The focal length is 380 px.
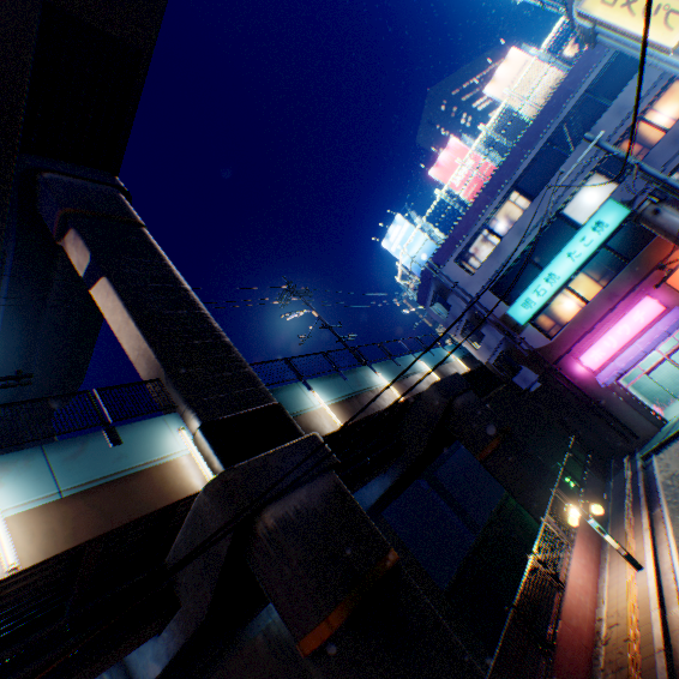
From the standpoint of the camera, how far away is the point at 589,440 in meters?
22.2

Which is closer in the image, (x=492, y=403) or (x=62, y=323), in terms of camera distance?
(x=62, y=323)

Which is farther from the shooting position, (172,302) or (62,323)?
(62,323)

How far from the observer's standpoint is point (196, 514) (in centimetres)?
1030

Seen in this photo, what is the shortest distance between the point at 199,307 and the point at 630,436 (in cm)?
2212

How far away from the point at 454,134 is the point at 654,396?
65601mm

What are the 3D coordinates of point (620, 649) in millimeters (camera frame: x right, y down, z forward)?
(6810, 7472, 8996)

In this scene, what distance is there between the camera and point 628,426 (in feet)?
64.4

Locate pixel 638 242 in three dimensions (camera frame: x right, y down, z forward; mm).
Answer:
(15598, -5029, 19250)

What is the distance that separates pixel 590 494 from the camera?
16703 millimetres

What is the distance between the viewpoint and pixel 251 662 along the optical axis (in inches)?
609

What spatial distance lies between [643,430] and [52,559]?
24255 millimetres

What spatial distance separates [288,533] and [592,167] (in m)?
22.6

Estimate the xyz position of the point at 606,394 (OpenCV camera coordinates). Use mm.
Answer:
(14442, 2927, 20083)

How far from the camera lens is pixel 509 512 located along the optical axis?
3604 centimetres

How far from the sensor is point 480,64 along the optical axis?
67.8 m

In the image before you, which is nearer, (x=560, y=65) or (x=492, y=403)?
(x=560, y=65)

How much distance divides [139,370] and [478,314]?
19.0 meters

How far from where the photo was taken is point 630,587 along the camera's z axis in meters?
10.6

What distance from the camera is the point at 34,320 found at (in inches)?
789

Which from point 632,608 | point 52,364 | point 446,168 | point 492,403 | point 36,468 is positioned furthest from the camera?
point 492,403

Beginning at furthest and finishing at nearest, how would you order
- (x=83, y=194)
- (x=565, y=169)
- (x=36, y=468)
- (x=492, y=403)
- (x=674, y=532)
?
(x=492, y=403), (x=565, y=169), (x=83, y=194), (x=674, y=532), (x=36, y=468)

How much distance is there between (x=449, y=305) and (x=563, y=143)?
1140 centimetres
